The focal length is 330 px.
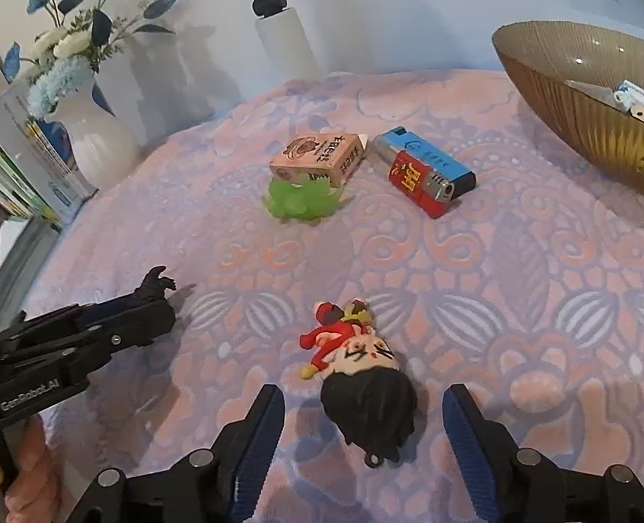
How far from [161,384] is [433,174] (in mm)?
190

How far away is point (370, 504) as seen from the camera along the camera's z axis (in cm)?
9.6

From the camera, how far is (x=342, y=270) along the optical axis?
172 mm

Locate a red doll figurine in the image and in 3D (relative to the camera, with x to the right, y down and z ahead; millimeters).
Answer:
(357, 361), at (12, 35, 113)

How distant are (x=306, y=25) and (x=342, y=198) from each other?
303 millimetres

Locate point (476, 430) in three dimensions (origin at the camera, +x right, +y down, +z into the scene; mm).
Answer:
(41, 45, 74)

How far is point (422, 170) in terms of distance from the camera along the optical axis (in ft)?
0.577

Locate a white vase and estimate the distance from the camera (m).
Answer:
(97, 139), 0.355 m

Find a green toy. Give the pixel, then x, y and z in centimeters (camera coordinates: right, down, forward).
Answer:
(300,201), at (-1.3, -3.6, 20.1)

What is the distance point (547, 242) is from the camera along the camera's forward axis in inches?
5.46

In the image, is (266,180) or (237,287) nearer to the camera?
(237,287)

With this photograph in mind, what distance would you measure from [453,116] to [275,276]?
0.188 meters

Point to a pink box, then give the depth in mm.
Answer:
[319, 158], 218 mm

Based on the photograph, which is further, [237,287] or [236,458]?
[237,287]

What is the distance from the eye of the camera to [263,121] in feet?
1.001

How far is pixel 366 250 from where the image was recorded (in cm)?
17.5

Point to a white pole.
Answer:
(276, 14)

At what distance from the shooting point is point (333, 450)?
0.377ft

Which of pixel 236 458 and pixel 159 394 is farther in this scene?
pixel 159 394

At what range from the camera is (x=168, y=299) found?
0.208 m

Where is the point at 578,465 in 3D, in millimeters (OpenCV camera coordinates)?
(90, 70, 75)

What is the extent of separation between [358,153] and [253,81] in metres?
0.311
